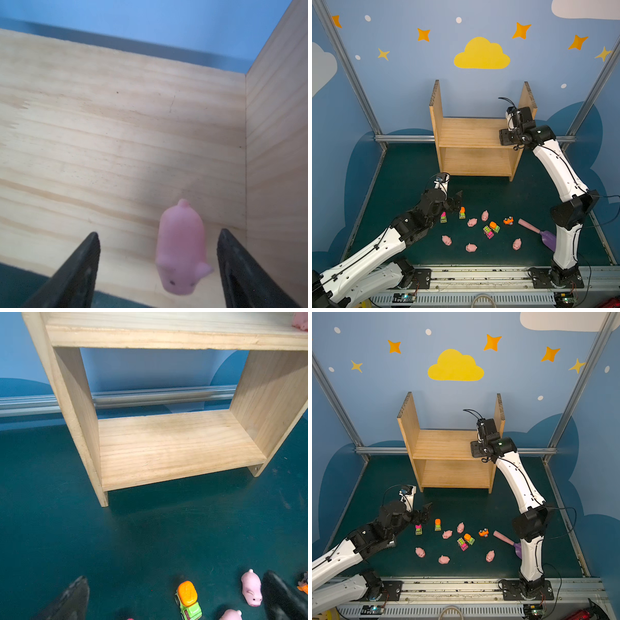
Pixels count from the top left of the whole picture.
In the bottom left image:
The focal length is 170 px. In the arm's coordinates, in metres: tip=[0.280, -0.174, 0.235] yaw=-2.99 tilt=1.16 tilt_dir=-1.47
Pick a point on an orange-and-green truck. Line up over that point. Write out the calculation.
Orange-and-green truck: pixel (188, 600)
Where the gripper would land: (155, 616)
Gap right in the picture ≈ 0.047 m
Gap up in the picture ≈ 0.017 m
Picture right, in the arm's axes = (cos(yaw), sin(yaw)) = (cos(-2.99), sin(-2.99)) = (-0.989, -0.151)
Picture up, in the arm's axes = (-sin(yaw), cos(yaw)) = (0.151, -0.989)
Move = gap right * picture right + gap up * picture up = 0.047 * (-0.989, -0.151) + 0.017 * (0.151, -0.989) = (-0.044, -0.024) m
Target = tip + move = (0.280, -0.174) + (-0.044, -0.024) = (0.236, -0.198) m
Length of the move = sqrt((-0.044)^2 + (-0.024)^2) = 0.050 m
Lined up already (within 0.02 m)? 0.050 >= 0.02, so no
